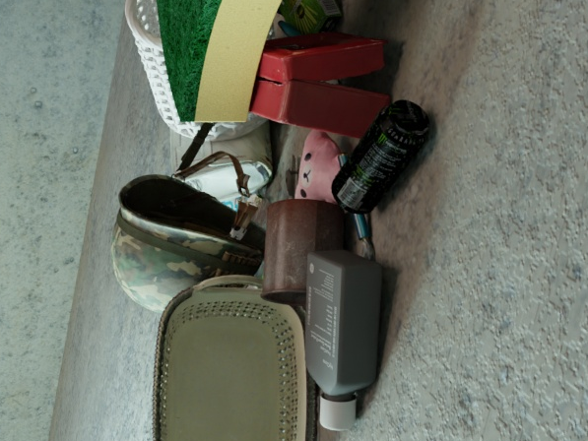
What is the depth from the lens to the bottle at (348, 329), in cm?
91.0
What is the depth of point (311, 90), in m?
0.933
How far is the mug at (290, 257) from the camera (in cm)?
101.6
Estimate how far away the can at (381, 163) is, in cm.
89.3
